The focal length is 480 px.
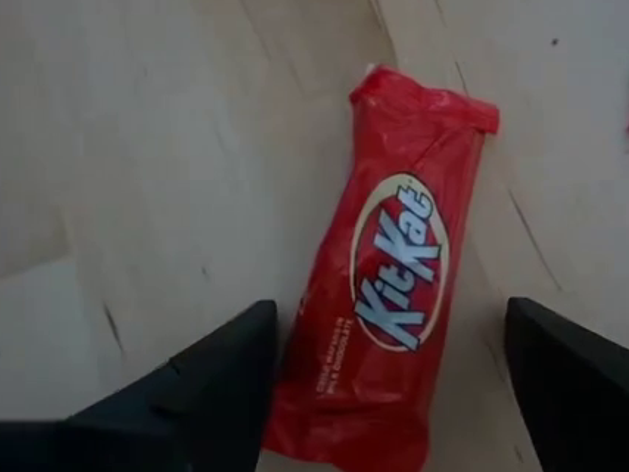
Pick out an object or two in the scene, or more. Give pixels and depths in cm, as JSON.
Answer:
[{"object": "red candy bar", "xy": [389, 269], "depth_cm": 9.7}]

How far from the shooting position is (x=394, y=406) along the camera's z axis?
0.311 feet

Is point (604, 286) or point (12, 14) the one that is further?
point (12, 14)

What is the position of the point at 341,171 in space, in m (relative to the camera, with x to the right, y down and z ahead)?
(0.007, -0.015, 0.115)

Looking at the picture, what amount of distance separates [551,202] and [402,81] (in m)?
0.04

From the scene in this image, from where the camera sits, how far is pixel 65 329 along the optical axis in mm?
110

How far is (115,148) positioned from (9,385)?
0.06 metres

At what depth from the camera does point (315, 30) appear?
0.406 feet

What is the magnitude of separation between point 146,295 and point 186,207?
0.02 meters

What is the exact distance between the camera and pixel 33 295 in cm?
11.3

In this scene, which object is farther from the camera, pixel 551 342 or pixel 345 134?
pixel 345 134

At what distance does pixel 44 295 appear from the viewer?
112 mm

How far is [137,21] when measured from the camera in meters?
0.13

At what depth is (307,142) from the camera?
0.12 meters

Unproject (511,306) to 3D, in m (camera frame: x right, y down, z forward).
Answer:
(0.041, 0.015, 0.098)

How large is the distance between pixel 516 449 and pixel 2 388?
0.11 metres

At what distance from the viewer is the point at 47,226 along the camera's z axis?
116 mm

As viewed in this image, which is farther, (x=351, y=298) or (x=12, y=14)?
(x=12, y=14)
